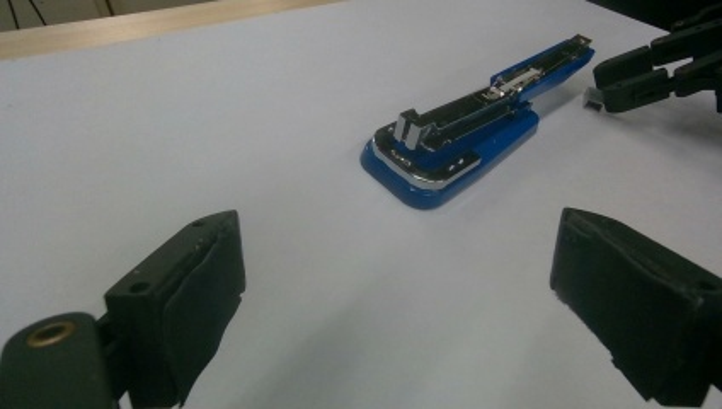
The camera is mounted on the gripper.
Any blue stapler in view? Yes.
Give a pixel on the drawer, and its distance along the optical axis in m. This photo doesn't show any drawer.
